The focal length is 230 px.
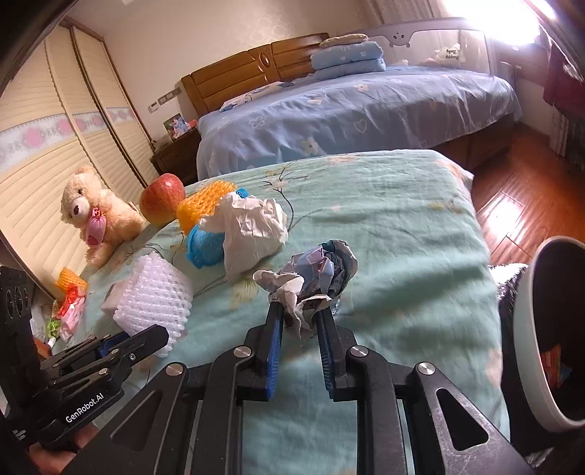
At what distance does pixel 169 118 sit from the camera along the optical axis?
1.77 metres

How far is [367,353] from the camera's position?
0.248ft

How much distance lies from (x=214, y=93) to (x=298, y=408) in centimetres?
250.7

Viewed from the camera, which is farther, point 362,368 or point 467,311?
point 467,311

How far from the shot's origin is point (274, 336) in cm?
8.9

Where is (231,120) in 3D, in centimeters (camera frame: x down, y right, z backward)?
(-34.9, -17.6, -51.0)

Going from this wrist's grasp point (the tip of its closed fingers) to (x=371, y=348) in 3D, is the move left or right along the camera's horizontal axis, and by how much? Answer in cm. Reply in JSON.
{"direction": "right", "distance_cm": 4.3}

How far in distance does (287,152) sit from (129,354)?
444 millimetres

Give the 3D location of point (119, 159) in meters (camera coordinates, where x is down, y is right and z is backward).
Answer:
(-0.660, -1.275, -1.141)

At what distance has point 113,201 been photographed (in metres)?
0.35

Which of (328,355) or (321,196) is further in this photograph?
(321,196)

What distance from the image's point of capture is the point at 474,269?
0.12m

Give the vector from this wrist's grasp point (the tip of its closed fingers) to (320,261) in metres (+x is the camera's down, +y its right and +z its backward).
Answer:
(-0.030, 0.012, 0.002)

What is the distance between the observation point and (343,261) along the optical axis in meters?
0.13

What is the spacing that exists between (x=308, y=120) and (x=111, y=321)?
531 millimetres

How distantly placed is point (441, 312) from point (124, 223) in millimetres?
514

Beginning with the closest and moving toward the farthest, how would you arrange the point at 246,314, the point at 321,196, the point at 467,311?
1. the point at 467,311
2. the point at 246,314
3. the point at 321,196

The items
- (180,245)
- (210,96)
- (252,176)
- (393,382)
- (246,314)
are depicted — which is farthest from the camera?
(210,96)

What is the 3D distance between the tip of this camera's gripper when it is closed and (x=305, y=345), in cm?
2.5

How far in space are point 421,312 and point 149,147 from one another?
254.4 centimetres

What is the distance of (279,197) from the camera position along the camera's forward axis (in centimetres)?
27.2

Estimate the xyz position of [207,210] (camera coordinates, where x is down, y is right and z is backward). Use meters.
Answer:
(-0.043, -0.096, -0.225)

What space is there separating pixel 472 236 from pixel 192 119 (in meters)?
2.54

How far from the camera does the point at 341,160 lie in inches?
11.33

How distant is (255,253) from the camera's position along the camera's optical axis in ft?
0.62

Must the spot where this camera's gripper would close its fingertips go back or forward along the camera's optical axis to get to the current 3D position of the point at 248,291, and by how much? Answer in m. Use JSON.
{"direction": "forward", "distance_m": 0.057}
